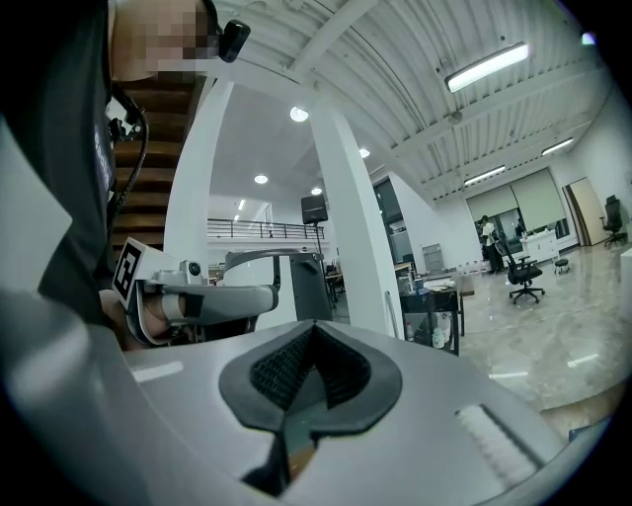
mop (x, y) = Can't see any mop.
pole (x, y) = (x=391, y=311)
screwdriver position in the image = Not in the image.
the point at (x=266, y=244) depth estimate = 6.25 m.
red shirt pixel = Red shirt not found.
